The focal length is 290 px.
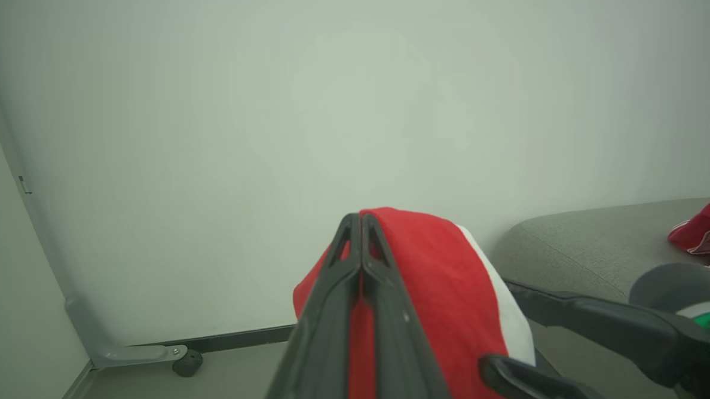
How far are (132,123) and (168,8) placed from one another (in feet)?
0.713

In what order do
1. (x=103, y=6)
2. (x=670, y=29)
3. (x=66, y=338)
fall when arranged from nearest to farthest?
(x=103, y=6) < (x=66, y=338) < (x=670, y=29)

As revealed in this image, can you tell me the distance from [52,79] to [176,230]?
34.5cm

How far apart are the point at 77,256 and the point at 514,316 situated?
82.8 cm

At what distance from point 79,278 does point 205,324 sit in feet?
0.963

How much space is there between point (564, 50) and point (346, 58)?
1.647ft

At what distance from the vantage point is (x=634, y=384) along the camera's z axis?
41.3 centimetres

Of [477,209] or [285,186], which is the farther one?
[477,209]

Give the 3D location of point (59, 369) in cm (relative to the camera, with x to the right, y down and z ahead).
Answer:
(-60.4, 34.7, 53.9)

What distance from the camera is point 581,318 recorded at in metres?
0.122

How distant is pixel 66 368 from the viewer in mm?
554

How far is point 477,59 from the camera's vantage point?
62.0 centimetres

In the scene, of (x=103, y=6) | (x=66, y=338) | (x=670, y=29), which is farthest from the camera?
(x=670, y=29)

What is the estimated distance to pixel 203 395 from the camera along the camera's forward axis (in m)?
0.622

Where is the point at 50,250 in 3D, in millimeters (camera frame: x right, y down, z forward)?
(-628, 104, 564)

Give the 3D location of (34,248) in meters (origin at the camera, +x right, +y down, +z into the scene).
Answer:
(-0.624, 0.095, 0.530)

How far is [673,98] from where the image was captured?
0.746m

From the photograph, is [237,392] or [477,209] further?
[477,209]

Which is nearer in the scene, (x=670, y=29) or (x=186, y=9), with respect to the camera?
(x=186, y=9)

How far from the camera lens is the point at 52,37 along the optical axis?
18.63 inches

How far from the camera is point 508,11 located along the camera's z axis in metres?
0.596

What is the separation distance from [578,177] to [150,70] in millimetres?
1029

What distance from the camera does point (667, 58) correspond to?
701 mm
